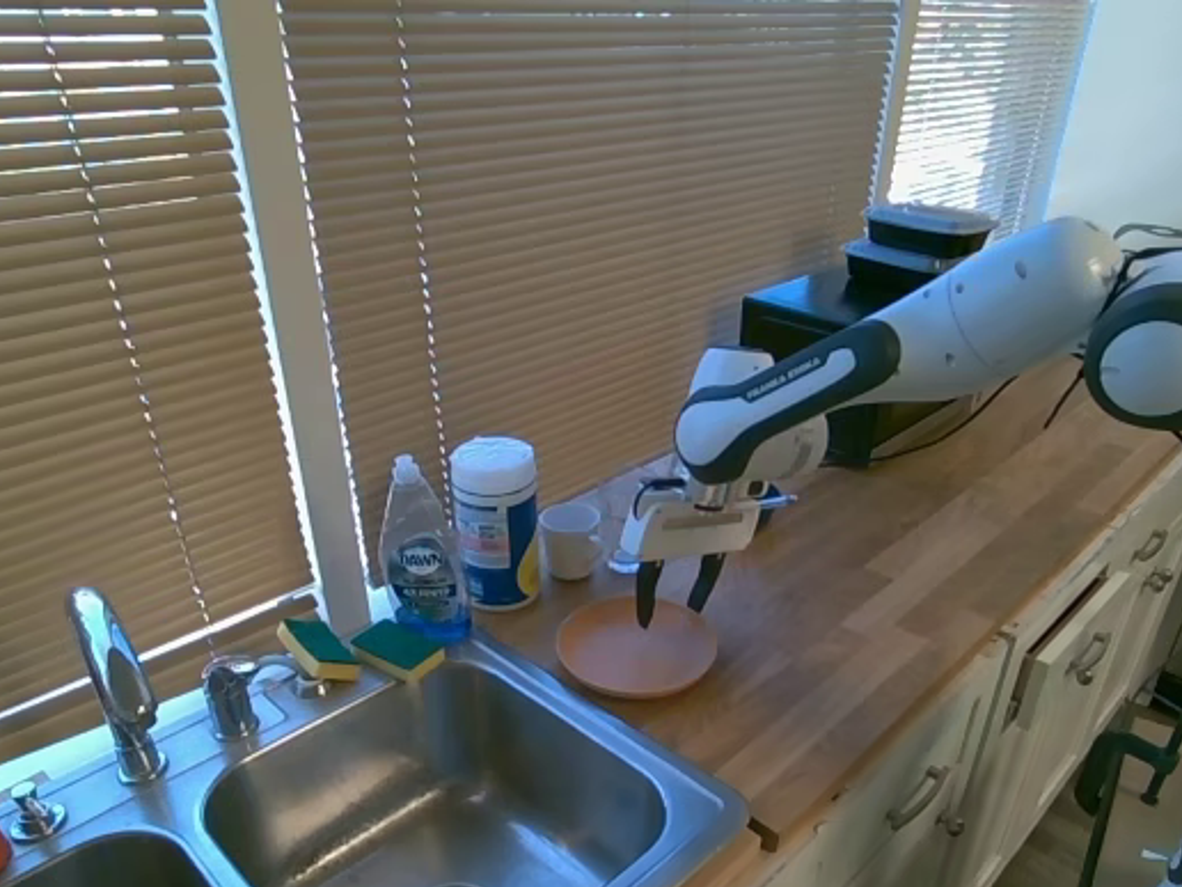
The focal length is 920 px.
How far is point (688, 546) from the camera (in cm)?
110.5
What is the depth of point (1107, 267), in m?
0.71
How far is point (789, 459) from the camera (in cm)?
96.0
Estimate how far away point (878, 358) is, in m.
0.80
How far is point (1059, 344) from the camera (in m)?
0.75
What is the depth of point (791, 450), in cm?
95.4
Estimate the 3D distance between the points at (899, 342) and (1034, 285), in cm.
11.2
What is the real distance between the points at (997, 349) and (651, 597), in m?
0.49
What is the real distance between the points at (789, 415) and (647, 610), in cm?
34.8
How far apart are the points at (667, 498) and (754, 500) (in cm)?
13.7
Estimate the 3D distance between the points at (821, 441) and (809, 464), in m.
0.03
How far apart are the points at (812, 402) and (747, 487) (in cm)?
26.2
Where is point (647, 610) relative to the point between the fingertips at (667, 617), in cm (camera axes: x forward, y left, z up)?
-4.5, 3.0, 1.2
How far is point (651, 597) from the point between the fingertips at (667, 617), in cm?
6.6
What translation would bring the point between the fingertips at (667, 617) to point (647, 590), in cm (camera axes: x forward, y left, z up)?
-5.6, 3.1, 3.7
